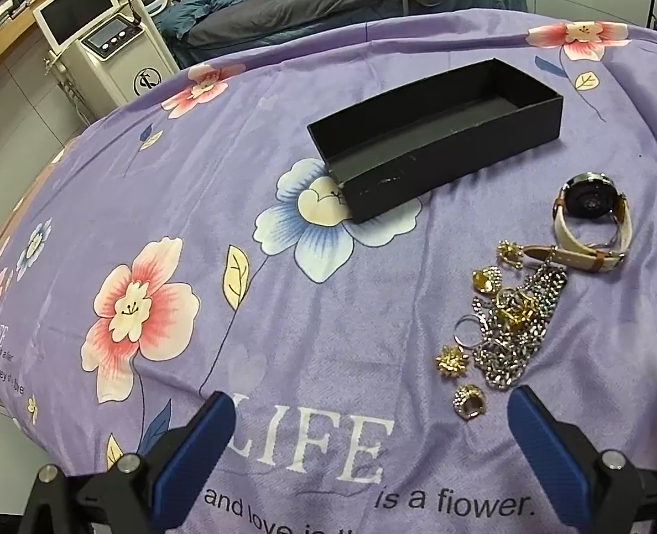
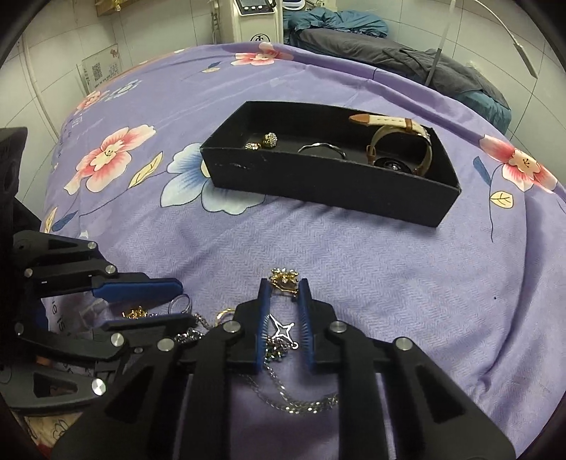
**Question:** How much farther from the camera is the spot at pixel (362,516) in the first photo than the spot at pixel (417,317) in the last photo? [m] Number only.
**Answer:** 0.036

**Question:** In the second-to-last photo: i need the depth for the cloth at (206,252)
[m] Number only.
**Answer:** 0.285

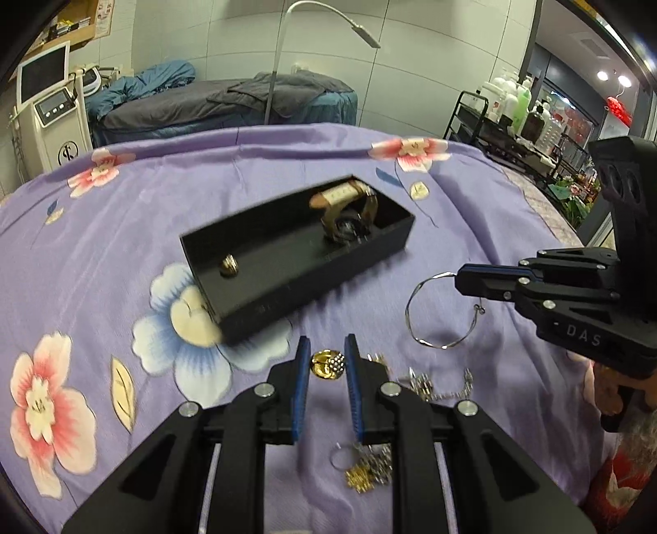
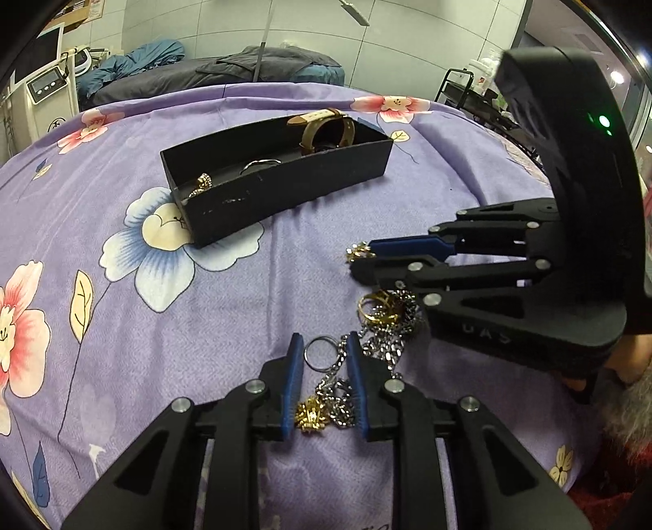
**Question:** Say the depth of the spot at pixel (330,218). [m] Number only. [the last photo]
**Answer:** 0.188

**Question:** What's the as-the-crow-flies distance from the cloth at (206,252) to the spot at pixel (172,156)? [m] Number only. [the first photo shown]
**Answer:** 0.223

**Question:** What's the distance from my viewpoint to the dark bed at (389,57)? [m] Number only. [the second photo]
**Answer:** 0.566

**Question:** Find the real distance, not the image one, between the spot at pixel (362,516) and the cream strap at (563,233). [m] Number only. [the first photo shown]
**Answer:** 0.197

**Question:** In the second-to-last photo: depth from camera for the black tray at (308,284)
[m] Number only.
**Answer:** 0.182

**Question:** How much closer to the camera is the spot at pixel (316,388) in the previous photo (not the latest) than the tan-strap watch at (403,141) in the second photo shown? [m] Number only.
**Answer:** 0.025

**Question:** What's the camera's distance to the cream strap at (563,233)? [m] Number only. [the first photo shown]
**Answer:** 0.165

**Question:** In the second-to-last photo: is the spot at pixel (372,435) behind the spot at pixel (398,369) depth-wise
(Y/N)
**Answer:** N

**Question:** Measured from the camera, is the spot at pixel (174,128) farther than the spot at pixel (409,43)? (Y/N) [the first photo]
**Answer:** Y

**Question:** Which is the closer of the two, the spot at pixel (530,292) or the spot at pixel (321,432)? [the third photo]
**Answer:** spot at pixel (530,292)

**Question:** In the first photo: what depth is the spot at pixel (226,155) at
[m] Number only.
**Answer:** 0.368

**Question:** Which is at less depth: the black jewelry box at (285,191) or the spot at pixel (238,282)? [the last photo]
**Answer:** spot at pixel (238,282)

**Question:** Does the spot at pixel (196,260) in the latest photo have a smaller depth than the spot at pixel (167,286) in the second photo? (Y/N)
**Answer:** N

